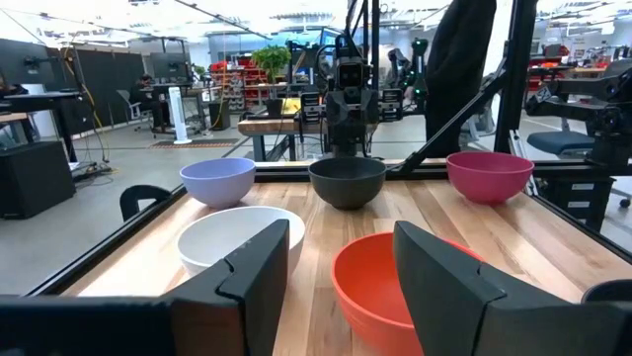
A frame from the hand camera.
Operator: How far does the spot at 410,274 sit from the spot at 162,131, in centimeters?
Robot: I'd say 603.9 centimeters.
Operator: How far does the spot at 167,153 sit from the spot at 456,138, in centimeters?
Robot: I'd say 463.4 centimeters.
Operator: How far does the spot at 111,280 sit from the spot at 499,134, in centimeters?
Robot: I'd say 78.9 centimeters.
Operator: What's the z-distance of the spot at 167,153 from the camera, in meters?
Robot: Maybe 4.636 meters.
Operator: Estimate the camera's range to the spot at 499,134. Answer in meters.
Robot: It's about 0.724 meters away.
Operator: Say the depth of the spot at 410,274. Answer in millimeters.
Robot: Its depth is about 90 millimeters.
